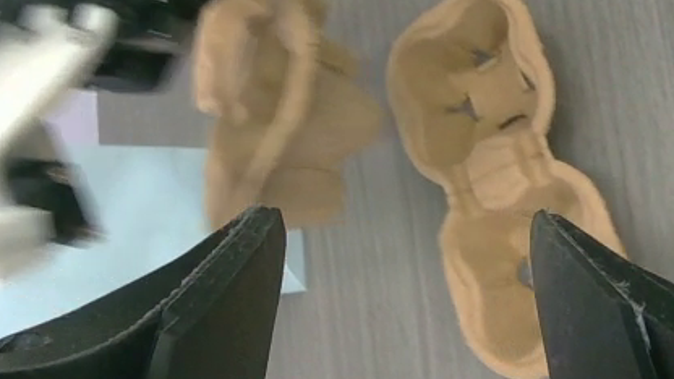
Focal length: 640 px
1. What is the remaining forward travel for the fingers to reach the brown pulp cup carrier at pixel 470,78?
20.9 centimetres.
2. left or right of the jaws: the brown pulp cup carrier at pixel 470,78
Right.
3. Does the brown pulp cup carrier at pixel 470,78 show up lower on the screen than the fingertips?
No.
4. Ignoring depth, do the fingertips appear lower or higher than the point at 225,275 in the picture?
Higher.
